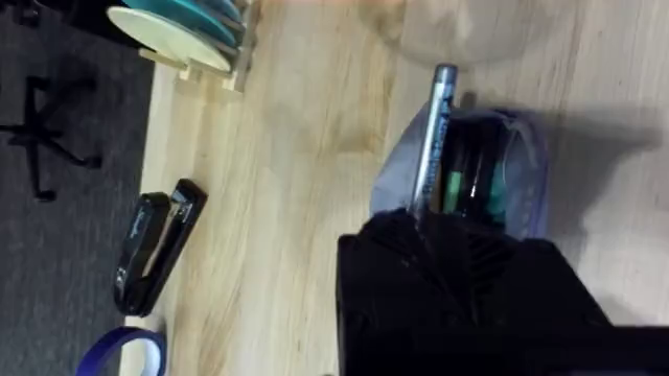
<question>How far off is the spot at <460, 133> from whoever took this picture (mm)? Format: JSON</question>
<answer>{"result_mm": 275}</answer>
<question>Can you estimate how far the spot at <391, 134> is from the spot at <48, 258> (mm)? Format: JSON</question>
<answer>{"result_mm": 2435}</answer>
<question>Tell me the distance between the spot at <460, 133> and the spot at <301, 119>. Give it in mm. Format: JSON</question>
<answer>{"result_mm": 166}</answer>
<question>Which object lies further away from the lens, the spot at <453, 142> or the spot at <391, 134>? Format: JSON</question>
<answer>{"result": "spot at <391, 134>"}</answer>
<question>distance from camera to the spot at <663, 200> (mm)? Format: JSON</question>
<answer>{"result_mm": 258}</answer>
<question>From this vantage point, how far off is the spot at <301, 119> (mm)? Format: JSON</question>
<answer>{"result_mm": 382}</answer>
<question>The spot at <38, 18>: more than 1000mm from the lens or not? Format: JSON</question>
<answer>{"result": true}</answer>
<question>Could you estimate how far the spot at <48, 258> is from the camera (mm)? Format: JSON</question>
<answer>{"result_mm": 2108}</answer>
